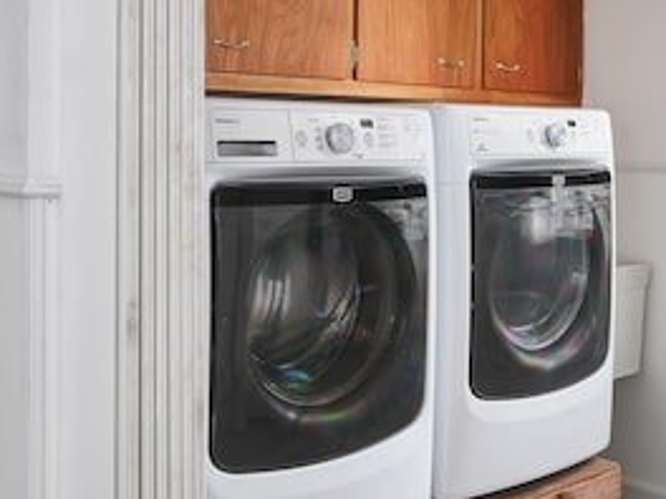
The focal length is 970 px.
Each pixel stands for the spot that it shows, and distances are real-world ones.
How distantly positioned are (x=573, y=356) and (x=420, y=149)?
814 millimetres

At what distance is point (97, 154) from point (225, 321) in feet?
1.68

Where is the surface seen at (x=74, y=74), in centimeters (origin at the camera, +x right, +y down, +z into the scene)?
(-40, -27, 151)

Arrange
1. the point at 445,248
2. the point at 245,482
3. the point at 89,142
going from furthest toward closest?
1. the point at 445,248
2. the point at 245,482
3. the point at 89,142

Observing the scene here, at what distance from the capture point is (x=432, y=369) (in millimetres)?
2379

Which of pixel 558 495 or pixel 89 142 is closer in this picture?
pixel 89 142

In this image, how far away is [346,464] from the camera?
2.14 m

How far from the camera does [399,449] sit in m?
2.26

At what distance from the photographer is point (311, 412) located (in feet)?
6.88

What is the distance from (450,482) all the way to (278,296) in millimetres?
728

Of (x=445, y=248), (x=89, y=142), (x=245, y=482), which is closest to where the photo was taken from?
(x=89, y=142)

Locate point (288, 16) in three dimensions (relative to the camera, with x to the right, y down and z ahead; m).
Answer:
(-0.12, -0.64, 2.62)

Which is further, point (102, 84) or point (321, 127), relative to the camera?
point (321, 127)

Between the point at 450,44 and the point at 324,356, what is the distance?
129 cm

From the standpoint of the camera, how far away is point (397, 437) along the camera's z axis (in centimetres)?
225

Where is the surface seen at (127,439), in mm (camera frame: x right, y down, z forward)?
(-334, 307, 1631)

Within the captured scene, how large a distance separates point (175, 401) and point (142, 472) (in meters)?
0.12

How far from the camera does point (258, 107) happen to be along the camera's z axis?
6.57 feet

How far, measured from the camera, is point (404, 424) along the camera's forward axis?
2.27 metres

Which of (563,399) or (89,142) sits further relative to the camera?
(563,399)

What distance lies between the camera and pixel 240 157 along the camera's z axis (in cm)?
196

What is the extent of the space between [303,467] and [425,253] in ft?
1.88

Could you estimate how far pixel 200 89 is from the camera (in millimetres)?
1663
